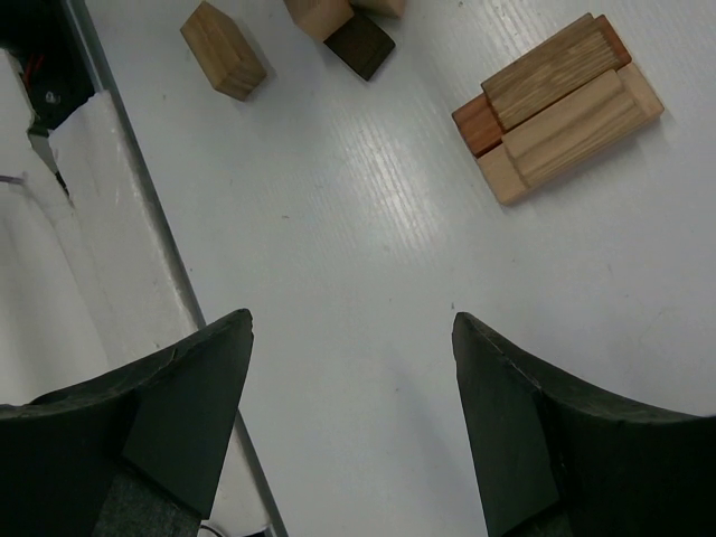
The breadth of the dark brown wood block at (359, 44) is about 3.5 centimetres.
